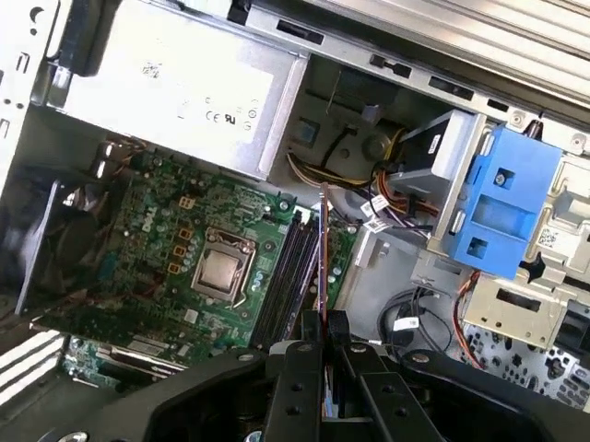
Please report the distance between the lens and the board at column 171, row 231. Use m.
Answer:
Approximately 0.367 meters.
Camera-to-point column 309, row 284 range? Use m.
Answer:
Approximately 0.362 meters.
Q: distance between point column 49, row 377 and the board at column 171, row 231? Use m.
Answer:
Approximately 0.190 meters.
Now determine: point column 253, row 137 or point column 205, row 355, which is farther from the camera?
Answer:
Point column 205, row 355.
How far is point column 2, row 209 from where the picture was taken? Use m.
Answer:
Approximately 0.210 meters.
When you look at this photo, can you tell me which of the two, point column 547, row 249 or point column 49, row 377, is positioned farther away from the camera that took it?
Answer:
Point column 49, row 377.
